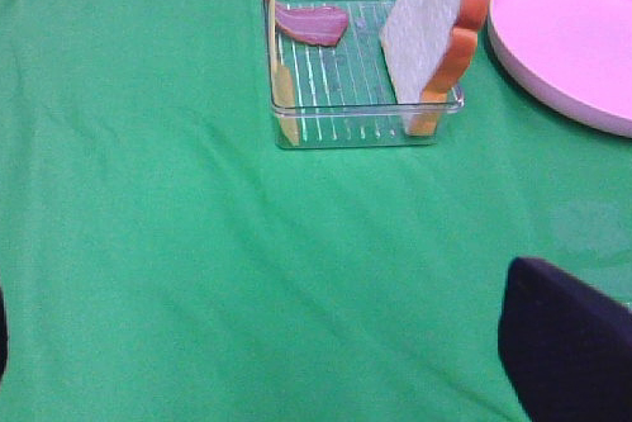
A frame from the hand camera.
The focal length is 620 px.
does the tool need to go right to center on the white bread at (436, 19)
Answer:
Yes
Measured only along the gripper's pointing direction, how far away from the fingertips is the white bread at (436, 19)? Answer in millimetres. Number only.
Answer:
318
